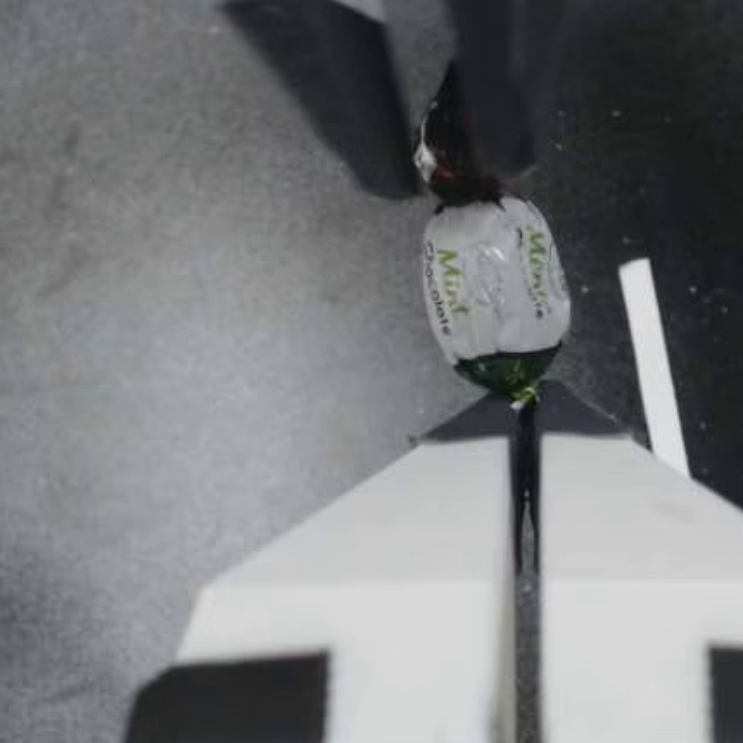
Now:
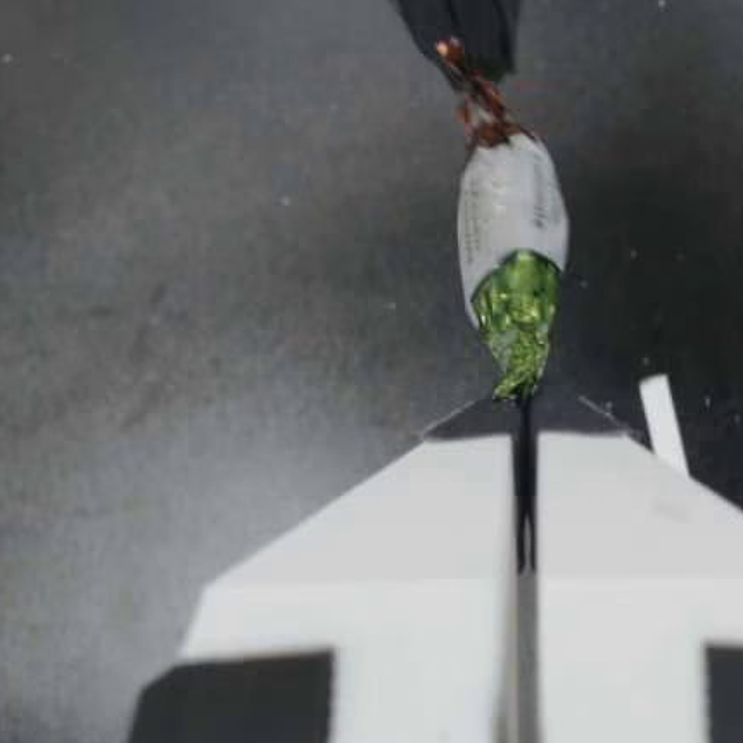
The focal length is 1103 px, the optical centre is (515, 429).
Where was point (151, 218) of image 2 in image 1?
[58, 44]
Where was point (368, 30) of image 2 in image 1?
out of view
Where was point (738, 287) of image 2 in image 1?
[731, 158]
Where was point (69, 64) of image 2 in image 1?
out of view
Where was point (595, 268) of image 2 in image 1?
[571, 128]
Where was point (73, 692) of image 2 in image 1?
[14, 581]
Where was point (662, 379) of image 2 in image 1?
[644, 264]
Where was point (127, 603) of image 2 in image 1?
[64, 490]
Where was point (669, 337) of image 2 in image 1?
[653, 214]
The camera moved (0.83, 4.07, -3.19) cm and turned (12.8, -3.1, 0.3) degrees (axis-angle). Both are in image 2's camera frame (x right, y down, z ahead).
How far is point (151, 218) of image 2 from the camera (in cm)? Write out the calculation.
In image 1: (58, 44)
Lens distortion: small
Corrected for the turn = (58, 44) rotated by (-12.8, 3.1, -0.3) degrees = (146, 311)
Shift in y = 311 − 218 = 93 px
Pixels from centre = 311 − 429 = -118 px
Depth = (focal length × move down − pixels from centre × move ahead) / shift = (1103 × 4.07 − (-118) × (-3.19)) / 93 = (4489.21 − 376.42) / 93 = 4112.79 / 93 = 44.2 cm
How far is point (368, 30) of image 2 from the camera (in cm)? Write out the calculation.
In image 1: out of view, so can't triangulate
Depth by eye ≈ 44.4 cm
